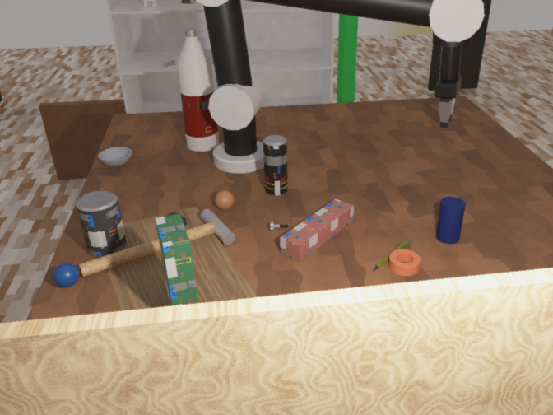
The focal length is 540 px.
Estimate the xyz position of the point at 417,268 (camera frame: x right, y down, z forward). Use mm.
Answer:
(261, 114, 986)

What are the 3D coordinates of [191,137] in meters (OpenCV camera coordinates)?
(-0.228, -0.189, 1.463)

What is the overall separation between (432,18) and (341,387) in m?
0.837

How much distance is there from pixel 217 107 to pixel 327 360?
878 mm

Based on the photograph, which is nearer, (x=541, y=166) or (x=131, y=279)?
(x=131, y=279)

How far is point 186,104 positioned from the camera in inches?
55.87

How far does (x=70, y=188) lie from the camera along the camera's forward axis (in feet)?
9.031

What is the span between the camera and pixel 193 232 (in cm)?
108.9

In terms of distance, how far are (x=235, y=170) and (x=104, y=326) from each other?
0.900 meters

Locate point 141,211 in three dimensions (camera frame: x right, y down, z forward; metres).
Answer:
(-0.298, 0.008, 1.212)

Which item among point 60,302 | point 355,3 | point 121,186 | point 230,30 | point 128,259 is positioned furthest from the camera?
point 121,186

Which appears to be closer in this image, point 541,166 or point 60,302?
point 60,302

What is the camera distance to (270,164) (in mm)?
1208

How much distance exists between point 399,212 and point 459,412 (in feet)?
2.089

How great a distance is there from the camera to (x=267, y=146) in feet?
3.899

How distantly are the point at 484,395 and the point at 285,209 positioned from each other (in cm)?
69.0

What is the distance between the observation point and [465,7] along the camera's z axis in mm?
1072

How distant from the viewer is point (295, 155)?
4.728 feet

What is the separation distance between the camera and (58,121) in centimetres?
268.0

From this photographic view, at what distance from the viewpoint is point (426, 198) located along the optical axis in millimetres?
1226

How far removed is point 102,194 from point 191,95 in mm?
449

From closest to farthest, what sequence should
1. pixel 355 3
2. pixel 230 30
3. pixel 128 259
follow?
pixel 128 259
pixel 355 3
pixel 230 30
